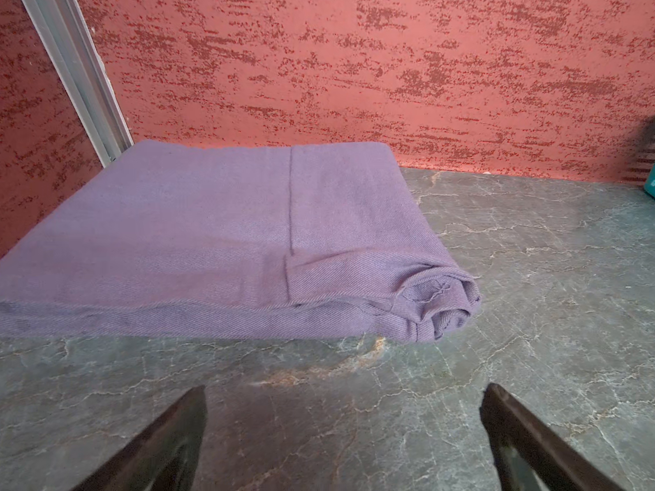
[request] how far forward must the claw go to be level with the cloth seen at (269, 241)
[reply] 17.0 centimeters.
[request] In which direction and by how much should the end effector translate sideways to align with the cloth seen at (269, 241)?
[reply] Left 7.0 centimeters.
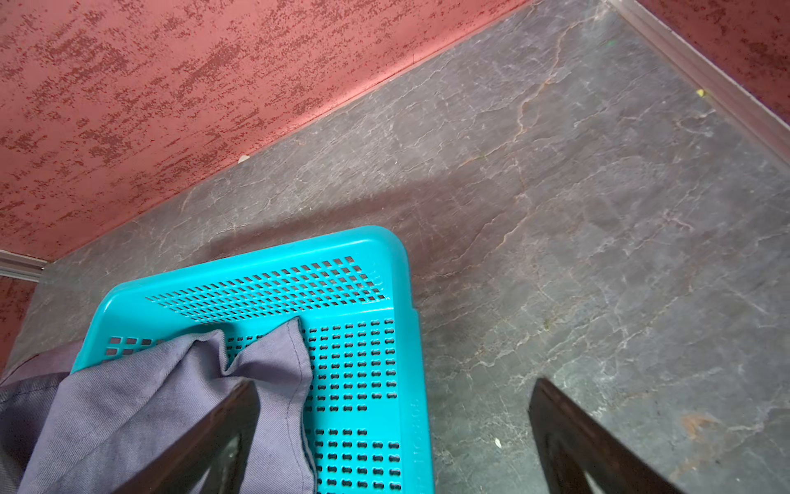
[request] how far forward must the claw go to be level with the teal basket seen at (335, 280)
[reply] 15.3 centimeters.
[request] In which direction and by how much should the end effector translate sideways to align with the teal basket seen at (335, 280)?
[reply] Left 5.2 centimeters.
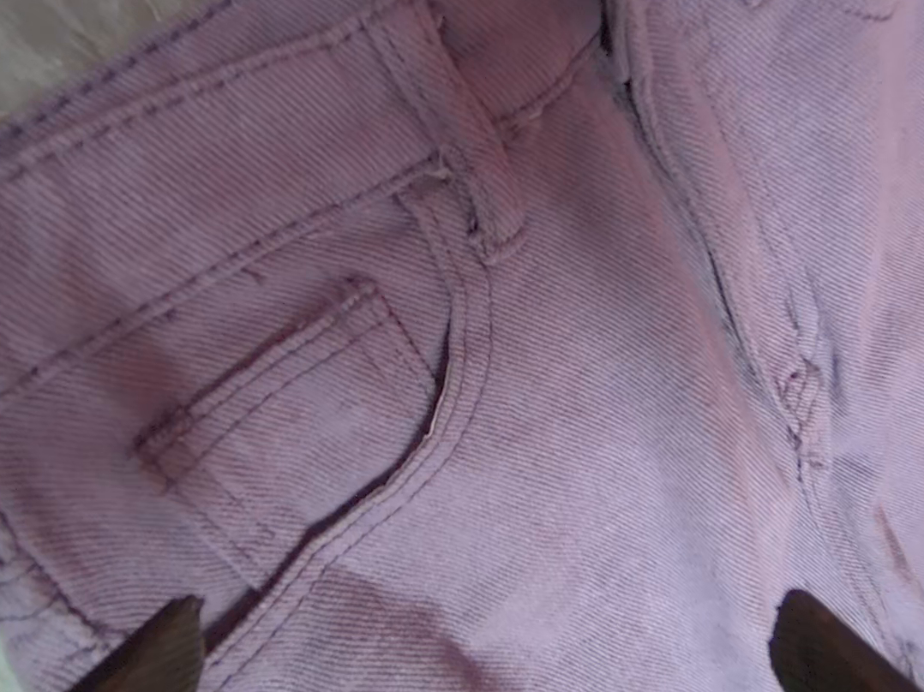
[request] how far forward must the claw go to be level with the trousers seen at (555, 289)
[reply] 7.7 centimeters.
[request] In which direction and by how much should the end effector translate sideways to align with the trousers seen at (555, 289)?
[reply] Right 1.8 centimeters.
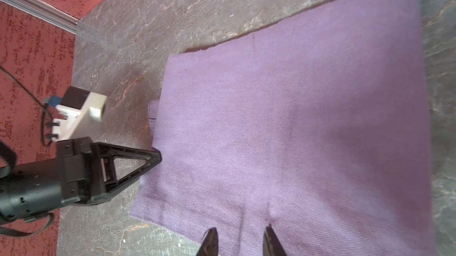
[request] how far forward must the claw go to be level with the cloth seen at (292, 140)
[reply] 8.6 centimeters.
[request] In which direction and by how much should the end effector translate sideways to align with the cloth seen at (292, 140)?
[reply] Right 4.9 centimeters.
